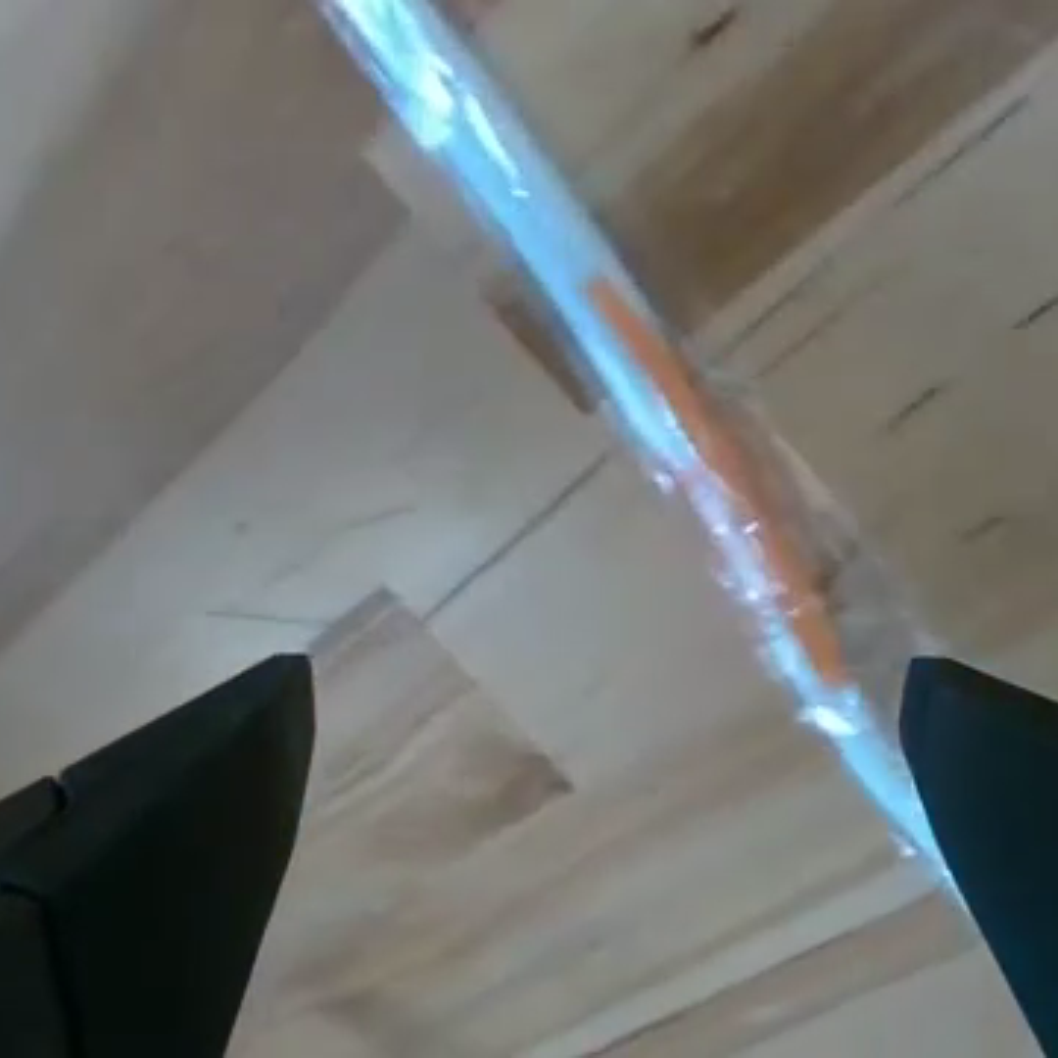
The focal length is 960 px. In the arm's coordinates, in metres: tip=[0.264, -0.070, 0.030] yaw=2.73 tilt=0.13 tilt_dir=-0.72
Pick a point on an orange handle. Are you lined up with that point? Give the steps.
Orange handle: pixel (739, 474)
Spot straight below the gripper: (613, 622)
Offset right in the picture ≈ 0.015 m
Offset up in the picture ≈ 0.022 m
Picture right, in the arm's axes = (cos(yaw), sin(yaw)) = (cos(2.73), sin(2.73)) = (-0.916, 0.400)
Picture up, in the arm's axes = (-sin(yaw), cos(yaw)) = (-0.400, -0.916)
Move = offset right × picture right + offset up × picture up = 0.015 × (-0.916, 0.400) + 0.022 × (-0.400, -0.916) = (-0.023, -0.014) m
Goal = tip + move = (0.264, -0.070) + (-0.023, -0.014) = (0.241, -0.084) m
Length of the move = √((-0.023)² + (-0.014)²) = 0.027 m
Lined up (within 0.02 m)? 0.027 ≥ 0.02, so no
